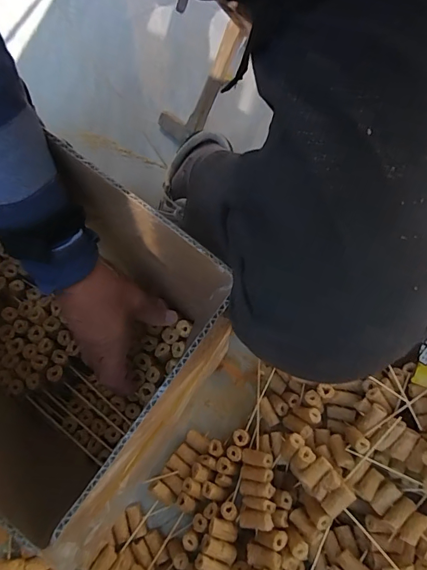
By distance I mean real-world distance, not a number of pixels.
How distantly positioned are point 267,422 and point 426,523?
199 millimetres

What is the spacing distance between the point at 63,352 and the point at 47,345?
2.2 centimetres

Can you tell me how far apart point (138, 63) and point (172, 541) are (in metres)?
0.80

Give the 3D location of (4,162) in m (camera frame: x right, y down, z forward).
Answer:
(-0.140, -0.082, 0.269)

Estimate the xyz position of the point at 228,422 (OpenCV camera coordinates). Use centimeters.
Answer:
(1.9, 18.8, 54.4)

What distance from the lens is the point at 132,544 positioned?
0.48m

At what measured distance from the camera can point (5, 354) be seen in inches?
18.11

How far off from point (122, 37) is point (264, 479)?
32.23 inches

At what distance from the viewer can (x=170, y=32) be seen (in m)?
0.80

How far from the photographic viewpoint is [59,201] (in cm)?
31.7

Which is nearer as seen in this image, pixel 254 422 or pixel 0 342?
pixel 0 342

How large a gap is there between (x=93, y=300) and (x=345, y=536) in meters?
0.40

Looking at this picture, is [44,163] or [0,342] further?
[0,342]

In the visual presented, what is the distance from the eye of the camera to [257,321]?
0.24 meters

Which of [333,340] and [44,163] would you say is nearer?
[333,340]

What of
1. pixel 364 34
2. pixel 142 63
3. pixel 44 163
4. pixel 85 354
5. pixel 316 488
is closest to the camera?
pixel 364 34

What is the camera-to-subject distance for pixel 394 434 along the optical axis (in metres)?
0.46

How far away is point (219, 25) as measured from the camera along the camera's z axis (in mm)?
795

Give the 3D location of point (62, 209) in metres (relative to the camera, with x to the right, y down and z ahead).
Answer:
(-0.120, -0.060, 0.318)

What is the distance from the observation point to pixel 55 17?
2.639 ft

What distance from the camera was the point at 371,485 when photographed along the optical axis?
1.501ft

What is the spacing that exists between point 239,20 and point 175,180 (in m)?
0.23

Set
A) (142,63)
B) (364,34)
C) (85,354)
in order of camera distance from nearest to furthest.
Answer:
(364,34)
(85,354)
(142,63)
